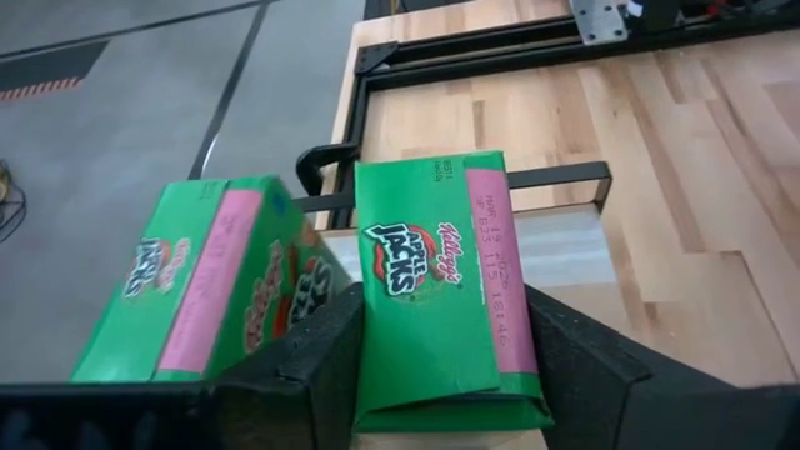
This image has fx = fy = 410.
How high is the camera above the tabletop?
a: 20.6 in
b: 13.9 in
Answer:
b
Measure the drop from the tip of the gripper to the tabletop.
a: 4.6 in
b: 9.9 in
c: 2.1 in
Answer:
b
